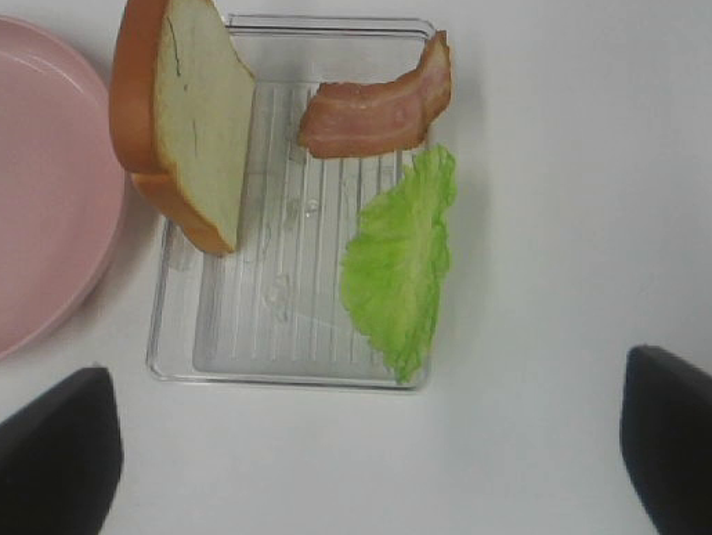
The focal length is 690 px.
Prompt: Determine whether point [308, 441] is positioned farther from the camera than point [158, 78].
Response: yes

Prompt: I'd like the distance from the camera to point [427, 226]. Give it in centimeters. No need to be exact.
Response: Point [427, 226] sits about 32 cm away.

Prompt: How far from the camera would you say point [311, 358] is, in centimeters? No need to be exact.
Response: 37 cm.

Prompt: the depth at point [21, 36], in centimeters? No need to be exact.
Response: That's 40 cm.

Prompt: Give me the depth of point [505, 151]. Give it in centimeters. No need to be exact.
Response: I'd estimate 39 cm.

Prompt: how far between point [21, 36] and point [617, 35]
Give it in centimeters. No need to be exact.
Response: That's roughly 35 cm.

Prompt: How long would a straight line from point [505, 151] to point [427, 226] be, in centimeters? No need to be exact.
Response: Best guess: 10 cm.

